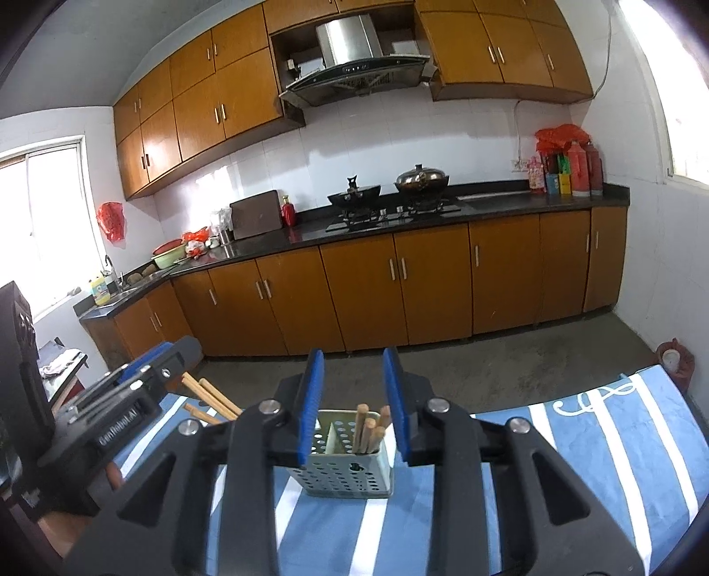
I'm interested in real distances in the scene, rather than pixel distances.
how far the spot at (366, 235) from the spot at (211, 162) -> 149 centimetres
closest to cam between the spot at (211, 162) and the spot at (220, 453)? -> The spot at (220, 453)
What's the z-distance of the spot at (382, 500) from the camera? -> 30 centimetres
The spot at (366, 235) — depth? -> 132 centimetres
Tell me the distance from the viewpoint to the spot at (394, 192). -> 174 centimetres
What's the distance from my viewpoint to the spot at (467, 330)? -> 147 centimetres
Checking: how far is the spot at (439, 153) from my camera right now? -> 159 centimetres
